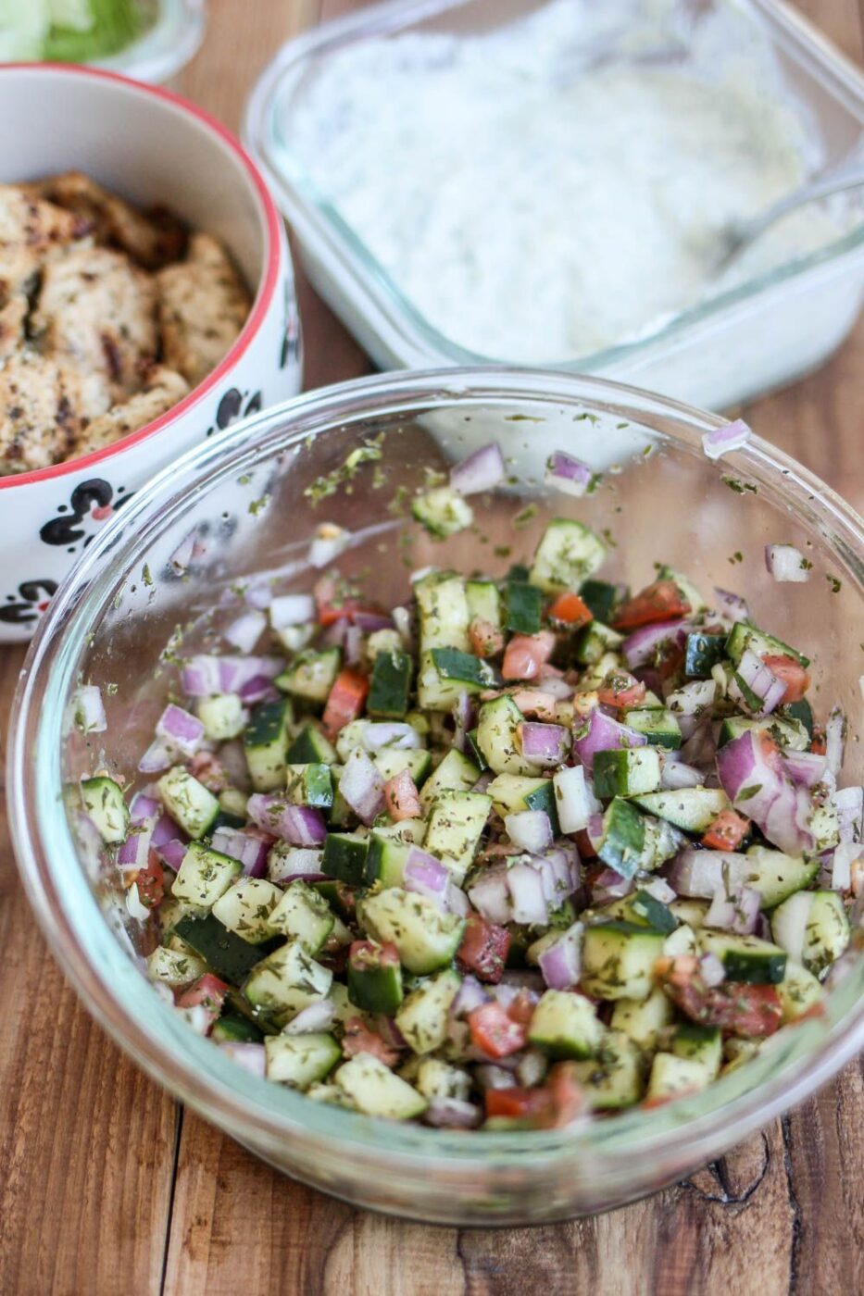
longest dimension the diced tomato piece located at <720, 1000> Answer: 3.0 centimetres
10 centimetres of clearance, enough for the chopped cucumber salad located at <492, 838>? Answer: Nope
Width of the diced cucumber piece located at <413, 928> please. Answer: 1.5 centimetres
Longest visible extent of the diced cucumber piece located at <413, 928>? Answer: 2.4 centimetres
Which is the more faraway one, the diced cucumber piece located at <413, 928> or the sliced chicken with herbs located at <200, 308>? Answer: The sliced chicken with herbs
